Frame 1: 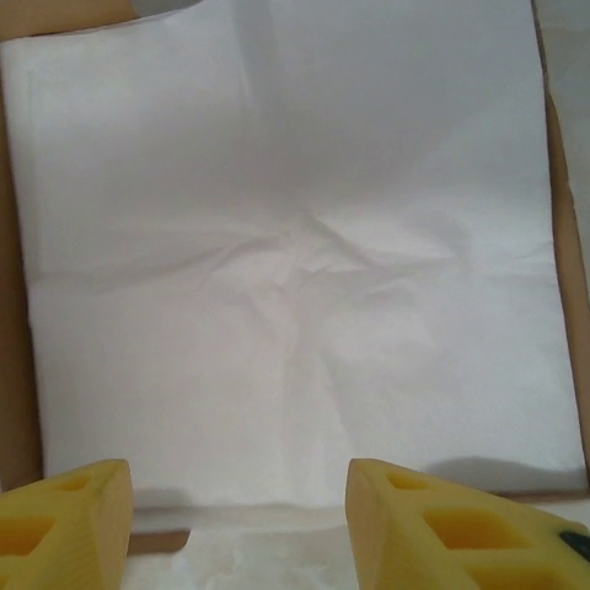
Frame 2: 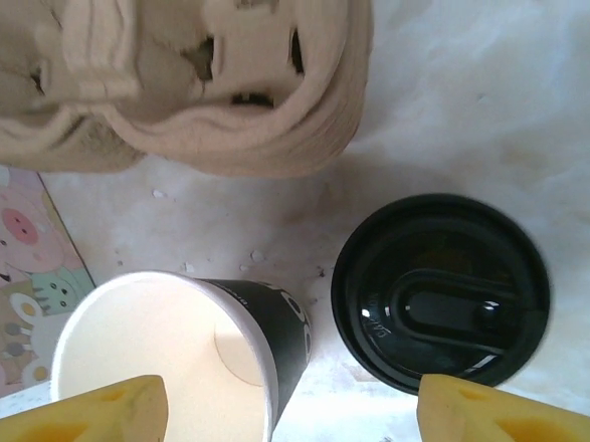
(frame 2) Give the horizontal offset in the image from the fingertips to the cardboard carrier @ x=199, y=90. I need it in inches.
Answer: Left by 1.7 inches
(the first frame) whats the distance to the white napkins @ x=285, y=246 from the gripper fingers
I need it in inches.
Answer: Approx. 4.2 inches
